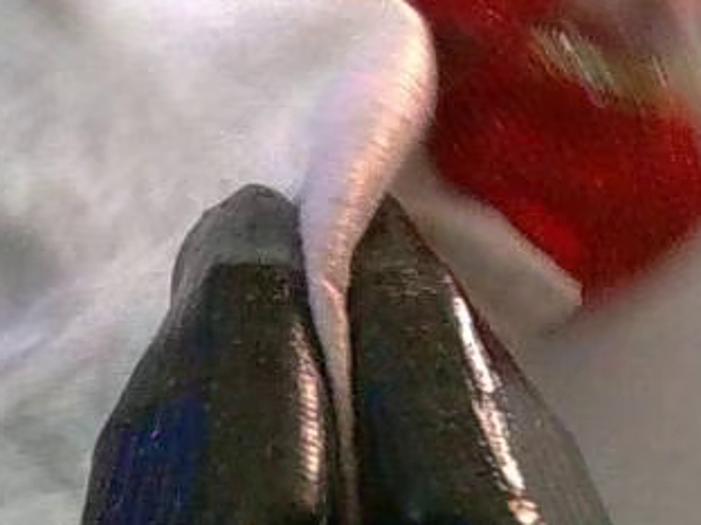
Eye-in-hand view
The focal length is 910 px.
Q1. Tell me the distance from the viewpoint to point 124,207.
A1. 0.116 m.

Q2. Could you estimate how far point 5,167 is from the camera?
A2. 0.132 m.

Q3. What's the depth to point 16,494?
A3. 0.104 m.

Q4. how far away is point 111,167 from the camera in this shot
A4. 0.118 m.

